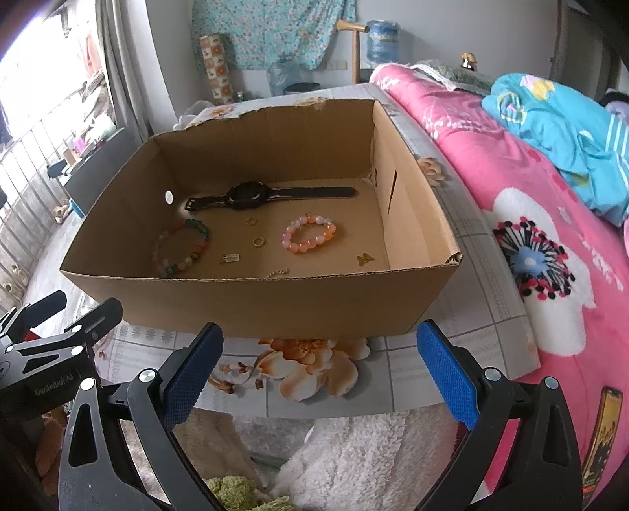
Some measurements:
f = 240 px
distance between the surface at (209, 89) and the surface at (368, 238) (cm) = 207.5
distance between the surface at (409, 321) and the surface at (353, 328) (cm) = 3.9
distance between the surface at (504, 125) and the surface at (418, 265) (cm) = 55.4
